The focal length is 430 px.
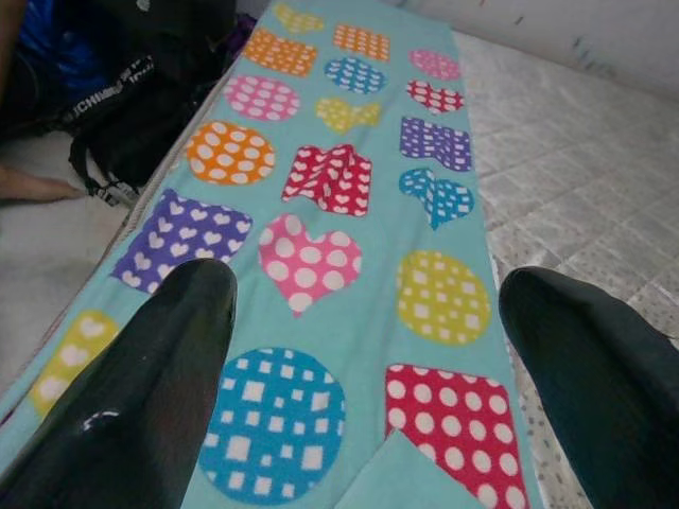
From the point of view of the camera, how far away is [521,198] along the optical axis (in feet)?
1.639

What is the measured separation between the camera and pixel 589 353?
2.79 inches

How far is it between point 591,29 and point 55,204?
1.019 m

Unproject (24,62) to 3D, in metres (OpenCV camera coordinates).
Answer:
(-0.530, -0.318, 0.706)

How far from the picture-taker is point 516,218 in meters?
0.470

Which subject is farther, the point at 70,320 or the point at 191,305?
the point at 70,320

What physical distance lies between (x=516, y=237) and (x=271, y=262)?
10.24 inches

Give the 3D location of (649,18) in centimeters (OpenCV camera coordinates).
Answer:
(57.4, -45.0, 82.5)

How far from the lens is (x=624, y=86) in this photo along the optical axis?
88.0cm

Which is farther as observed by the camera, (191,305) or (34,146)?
(34,146)

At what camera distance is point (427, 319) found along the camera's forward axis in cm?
34.0

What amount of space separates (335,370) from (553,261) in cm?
27.1

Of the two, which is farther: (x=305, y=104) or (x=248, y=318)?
(x=305, y=104)

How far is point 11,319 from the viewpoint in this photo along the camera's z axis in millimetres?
542

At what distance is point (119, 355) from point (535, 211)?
0.498 m

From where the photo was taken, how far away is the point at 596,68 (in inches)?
34.92

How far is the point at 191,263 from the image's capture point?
0.094 m
